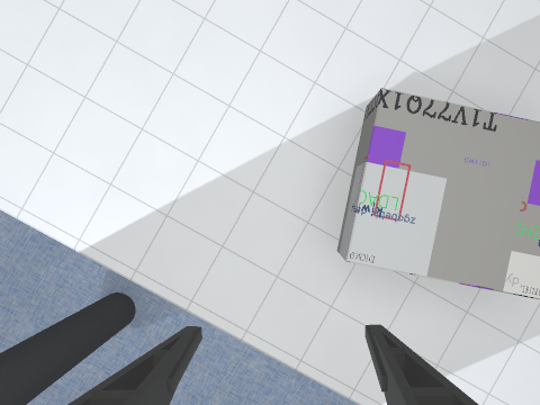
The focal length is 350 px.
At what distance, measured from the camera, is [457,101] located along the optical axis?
0.743 ft

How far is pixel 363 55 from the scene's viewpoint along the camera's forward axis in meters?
0.230

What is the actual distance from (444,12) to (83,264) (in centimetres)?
95.4

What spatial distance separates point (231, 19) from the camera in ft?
0.772

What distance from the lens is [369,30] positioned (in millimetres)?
229

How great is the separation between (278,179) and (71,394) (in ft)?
3.268

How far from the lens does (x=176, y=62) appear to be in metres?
0.238

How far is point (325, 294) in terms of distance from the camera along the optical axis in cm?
23.4

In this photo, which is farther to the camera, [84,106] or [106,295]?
[106,295]

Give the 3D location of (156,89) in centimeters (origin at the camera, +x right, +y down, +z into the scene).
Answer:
(-7.4, -7.4, 23.9)

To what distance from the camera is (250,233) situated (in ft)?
0.777

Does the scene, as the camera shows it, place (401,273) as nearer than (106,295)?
Yes

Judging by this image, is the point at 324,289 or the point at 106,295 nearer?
the point at 324,289

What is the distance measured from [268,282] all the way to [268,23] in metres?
0.173

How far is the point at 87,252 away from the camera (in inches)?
9.61

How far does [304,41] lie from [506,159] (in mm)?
146

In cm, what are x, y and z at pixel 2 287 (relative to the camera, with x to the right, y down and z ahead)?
(-66.0, 21.2, 94.1)

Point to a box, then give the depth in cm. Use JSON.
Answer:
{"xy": [457, 194], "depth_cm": 18.7}
